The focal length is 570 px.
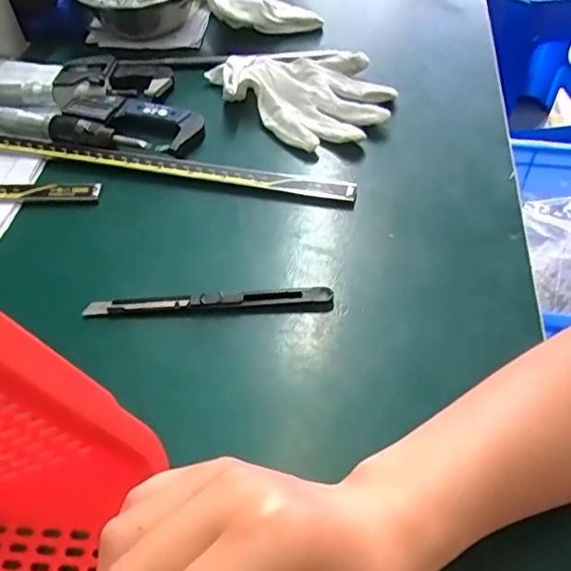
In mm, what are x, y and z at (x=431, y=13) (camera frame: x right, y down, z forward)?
(138, -257, 542)

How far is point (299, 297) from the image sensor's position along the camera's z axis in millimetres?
348

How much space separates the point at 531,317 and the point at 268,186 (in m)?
0.19

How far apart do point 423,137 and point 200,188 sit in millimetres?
170

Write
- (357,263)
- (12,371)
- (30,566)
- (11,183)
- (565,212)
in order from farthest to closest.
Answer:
1. (565,212)
2. (11,183)
3. (357,263)
4. (30,566)
5. (12,371)

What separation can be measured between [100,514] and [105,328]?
0.12m

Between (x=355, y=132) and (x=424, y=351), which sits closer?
(x=424, y=351)

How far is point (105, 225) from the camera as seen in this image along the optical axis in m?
0.40

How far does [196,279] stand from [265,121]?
0.15 m

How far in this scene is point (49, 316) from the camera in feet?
1.16

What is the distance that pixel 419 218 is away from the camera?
39.4 centimetres

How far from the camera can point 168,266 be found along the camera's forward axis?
37.3 centimetres

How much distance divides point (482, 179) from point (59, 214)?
0.990 feet

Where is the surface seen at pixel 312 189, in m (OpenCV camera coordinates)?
(0.019, -0.067, 0.401)

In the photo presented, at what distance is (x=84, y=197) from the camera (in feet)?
1.34

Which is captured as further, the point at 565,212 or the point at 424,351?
the point at 565,212

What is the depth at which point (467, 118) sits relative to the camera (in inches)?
16.92

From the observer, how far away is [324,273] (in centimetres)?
36.4

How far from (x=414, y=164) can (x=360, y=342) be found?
0.539 ft

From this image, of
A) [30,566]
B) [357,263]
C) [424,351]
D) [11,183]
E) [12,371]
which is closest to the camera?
[12,371]

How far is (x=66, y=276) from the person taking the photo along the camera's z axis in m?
0.37

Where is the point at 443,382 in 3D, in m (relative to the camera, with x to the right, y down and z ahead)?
(0.087, 0.053, 0.317)
